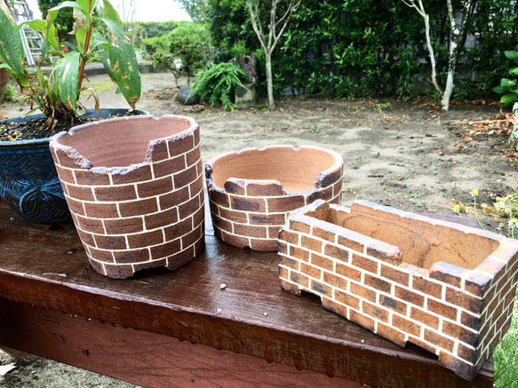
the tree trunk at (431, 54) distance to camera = 4.540 metres
